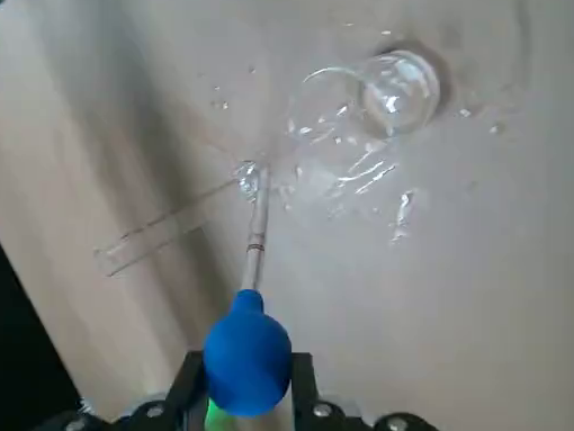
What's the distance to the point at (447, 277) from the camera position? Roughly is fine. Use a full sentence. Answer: The camera's distance to the point at (447, 277) comes out to 48 centimetres.
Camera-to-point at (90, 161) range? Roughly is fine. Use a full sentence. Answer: The estimated depth of the point at (90, 161) from the camera is 84 centimetres.
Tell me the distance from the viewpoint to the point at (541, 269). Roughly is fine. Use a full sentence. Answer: Relative to the camera, the point at (541, 269) sits at a depth of 42 centimetres.
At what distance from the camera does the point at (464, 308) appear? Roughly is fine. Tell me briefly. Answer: The point at (464, 308) is at a depth of 49 centimetres.
